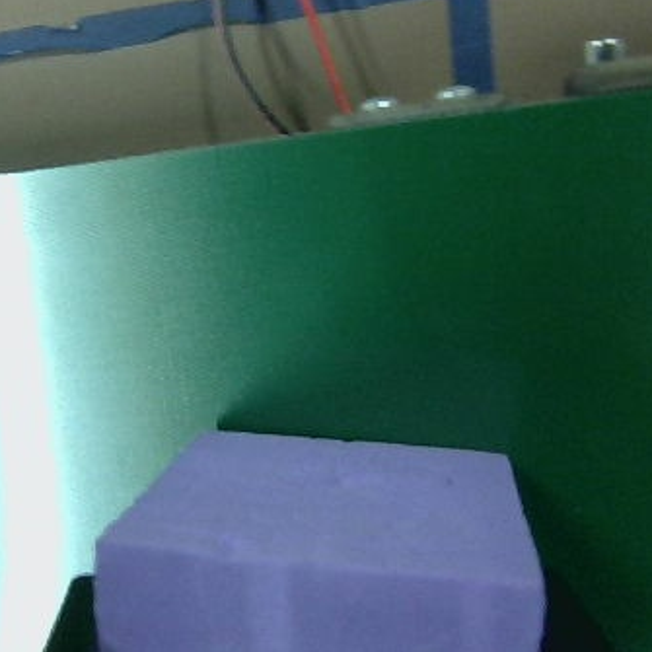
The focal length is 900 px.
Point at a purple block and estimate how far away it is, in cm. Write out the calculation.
Position in the image: (308, 596)
Opposite edges: (96, 592), (542, 592)
Size in pixels = 542 - 96 = 446 px
Actual size ~ 6.1 cm
Distance = focal length * actual size / size in pixels = 900 * 6.1 / 446 = 12.3 cm
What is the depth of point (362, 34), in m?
0.256
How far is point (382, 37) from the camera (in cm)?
25.5
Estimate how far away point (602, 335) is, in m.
0.170
